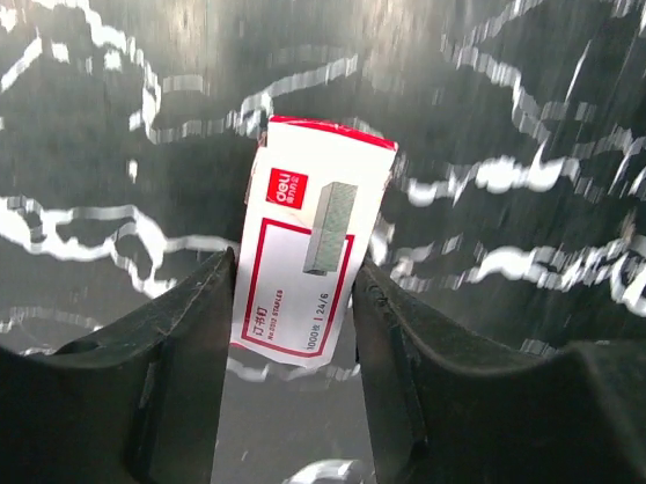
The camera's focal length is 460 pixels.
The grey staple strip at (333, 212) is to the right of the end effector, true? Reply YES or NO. YES
